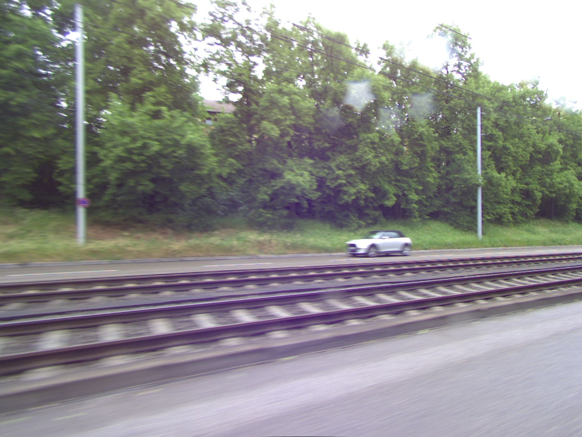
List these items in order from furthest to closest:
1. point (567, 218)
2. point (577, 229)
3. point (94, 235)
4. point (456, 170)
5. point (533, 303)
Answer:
point (567, 218), point (577, 229), point (456, 170), point (94, 235), point (533, 303)

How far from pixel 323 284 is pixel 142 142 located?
38.9 feet

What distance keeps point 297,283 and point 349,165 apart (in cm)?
1790

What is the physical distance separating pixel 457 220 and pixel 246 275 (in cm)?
2749

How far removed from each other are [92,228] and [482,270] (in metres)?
17.5

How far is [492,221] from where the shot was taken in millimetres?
35263

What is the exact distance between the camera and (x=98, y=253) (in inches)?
619

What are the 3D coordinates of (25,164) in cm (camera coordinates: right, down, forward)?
(-1243, -244, 1733)

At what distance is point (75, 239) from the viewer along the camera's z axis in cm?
1586

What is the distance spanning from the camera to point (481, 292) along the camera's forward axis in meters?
7.39

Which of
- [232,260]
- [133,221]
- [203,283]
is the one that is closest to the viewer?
[203,283]

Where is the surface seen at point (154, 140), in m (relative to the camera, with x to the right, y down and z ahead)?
(-6.10, -3.37, 16.35)

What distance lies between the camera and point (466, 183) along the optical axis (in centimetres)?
3184

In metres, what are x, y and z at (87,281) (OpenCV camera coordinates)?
(-4.83, 1.44, 8.69)

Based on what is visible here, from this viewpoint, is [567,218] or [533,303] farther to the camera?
[567,218]

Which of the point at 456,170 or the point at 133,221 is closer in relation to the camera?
the point at 133,221

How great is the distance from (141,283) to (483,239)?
91.6ft

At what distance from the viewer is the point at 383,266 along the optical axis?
502 inches

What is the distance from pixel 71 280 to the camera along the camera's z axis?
8581 mm

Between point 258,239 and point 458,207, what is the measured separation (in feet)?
67.2

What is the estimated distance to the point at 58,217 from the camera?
17.9m

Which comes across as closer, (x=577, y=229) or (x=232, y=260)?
(x=232, y=260)

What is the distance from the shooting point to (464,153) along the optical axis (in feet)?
98.6
